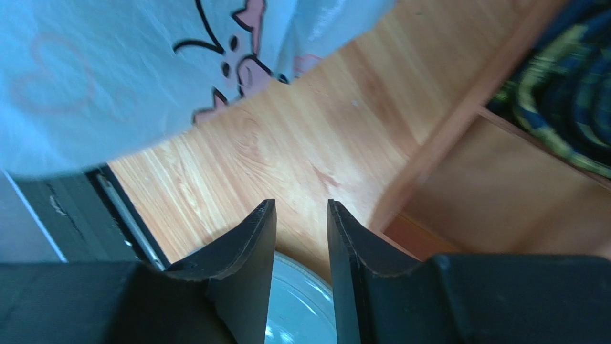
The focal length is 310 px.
The spot at (191, 244) — depth? Answer: 30.4 centimeters
The spot at (288, 193) — depth? Answer: 24.8 centimeters
The spot at (536, 244) — depth? Answer: 18.9 centimeters
The spot at (82, 217) — depth? Answer: 35.4 centimeters
The spot at (408, 104) — depth? Answer: 19.7 centimeters
The spot at (567, 244) — depth? Answer: 18.2 centimeters
From this vantage point, how far off is the spot at (458, 20)? Answer: 17.5 centimeters
What is the true 3D distance from the spot at (191, 244) to the spot at (536, 244)? Answer: 28.1 centimeters
